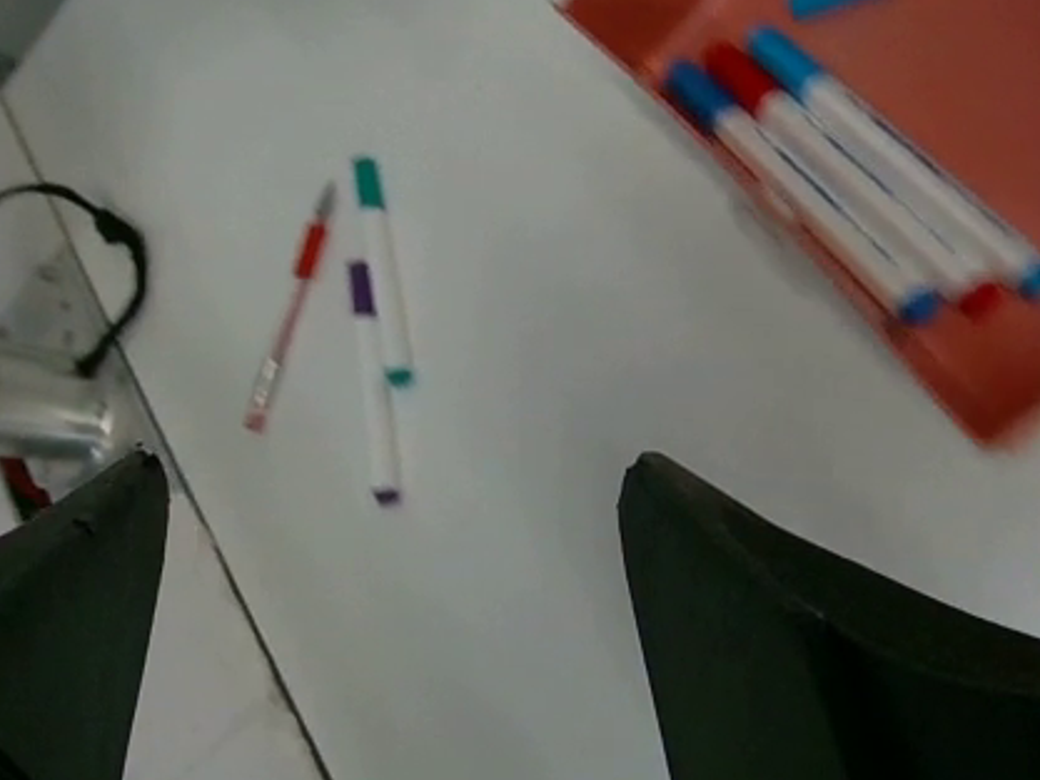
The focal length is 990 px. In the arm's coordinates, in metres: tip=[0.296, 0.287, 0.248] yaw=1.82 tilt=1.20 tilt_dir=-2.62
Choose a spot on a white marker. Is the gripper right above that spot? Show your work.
White marker: pixel (884, 270)
Going straight down, the gripper lands at: (799, 537)
Error right in the image ≈ 0.050 m
Error up in the image ≈ 0.073 m
Image right, in the arm's axes = (cos(yaw), sin(yaw)) = (cos(1.82), sin(1.82)) = (-0.247, 0.969)
Image up, in the arm's axes = (-sin(yaw), cos(yaw)) = (-0.969, -0.247)
Move = error right × image right + error up × image up = 0.050 × (-0.247, 0.969) + 0.073 × (-0.969, -0.247) = (-0.083, 0.030) m
Target = tip + move = (0.296, 0.287) + (-0.083, 0.030) = (0.213, 0.317) m
Length of the move = √((-0.083)² + 0.030²) = 0.088 m
Lined up (within 0.02 m)? 0.088 ≥ 0.02, so no
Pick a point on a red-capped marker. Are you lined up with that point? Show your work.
Red-capped marker: pixel (961, 270)
Going straight down, the gripper lands at: (799, 537)
Error right in the image ≈ 0.070 m
Error up in the image ≈ 0.069 m
Image right, in the arm's axes = (cos(yaw), sin(yaw)) = (cos(1.82), sin(1.82)) = (-0.247, 0.969)
Image up, in the arm's axes = (-sin(yaw), cos(yaw)) = (-0.969, -0.247)
Move = error right × image right + error up × image up = 0.070 × (-0.247, 0.969) + 0.069 × (-0.969, -0.247) = (-0.084, 0.051) m
Target = tip + move = (0.296, 0.287) + (-0.084, 0.051) = (0.212, 0.338) m
Length of the move = √((-0.084)² + 0.051²) = 0.098 m
Lined up (within 0.02 m)? 0.098 ≥ 0.02, so no
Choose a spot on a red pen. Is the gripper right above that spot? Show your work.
Red pen: pixel (312, 242)
Going straight down, the gripper lands at: (799, 537)
Error right in the image ≈ -0.229 m
Error up in the image ≈ 0.161 m
Image right, in the arm's axes = (cos(yaw), sin(yaw)) = (cos(1.82), sin(1.82)) = (-0.247, 0.969)
Image up, in the arm's axes = (-sin(yaw), cos(yaw)) = (-0.969, -0.247)
Move = error right × image right + error up × image up = -0.229 × (-0.247, 0.969) + 0.161 × (-0.969, -0.247) = (-0.099, -0.262) m
Target = tip + move = (0.296, 0.287) + (-0.099, -0.262) = (0.197, 0.025) m
Length of the move = √((-0.099)² + (-0.262)²) = 0.280 m
Lined up (within 0.02 m)? 0.280 ≥ 0.02, so no
